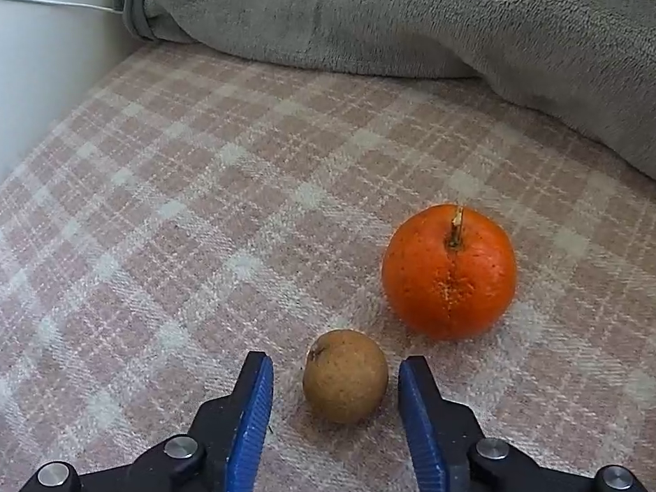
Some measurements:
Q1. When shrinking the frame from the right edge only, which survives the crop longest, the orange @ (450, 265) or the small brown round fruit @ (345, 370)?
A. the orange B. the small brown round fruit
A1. B. the small brown round fruit

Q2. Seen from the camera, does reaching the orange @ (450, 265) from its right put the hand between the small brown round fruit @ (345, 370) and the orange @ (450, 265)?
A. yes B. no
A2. B. no

